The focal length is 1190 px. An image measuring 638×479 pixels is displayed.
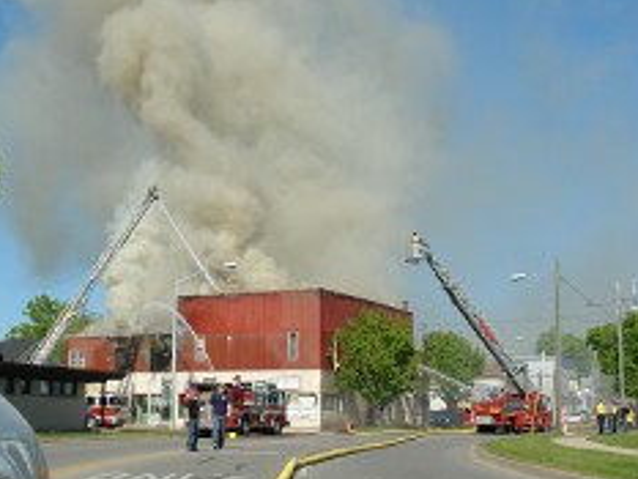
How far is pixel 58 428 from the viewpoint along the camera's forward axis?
5233 centimetres

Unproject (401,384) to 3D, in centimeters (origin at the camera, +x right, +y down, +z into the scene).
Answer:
(522, 942, 7762)

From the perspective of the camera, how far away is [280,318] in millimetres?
78707

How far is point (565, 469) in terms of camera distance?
2131cm

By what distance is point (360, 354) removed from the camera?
76653mm

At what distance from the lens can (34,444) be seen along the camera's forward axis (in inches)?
161

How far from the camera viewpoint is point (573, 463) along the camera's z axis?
75.8ft

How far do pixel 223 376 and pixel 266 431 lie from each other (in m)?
24.5

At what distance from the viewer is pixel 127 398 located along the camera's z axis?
257ft

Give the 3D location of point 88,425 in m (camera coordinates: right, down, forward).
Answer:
(-12.19, 9.87, 61.89)

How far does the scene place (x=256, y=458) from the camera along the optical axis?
91.6ft

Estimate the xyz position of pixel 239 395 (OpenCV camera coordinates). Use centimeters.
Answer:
(-345, 673, 5093)

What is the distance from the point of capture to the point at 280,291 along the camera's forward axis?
78.8 metres
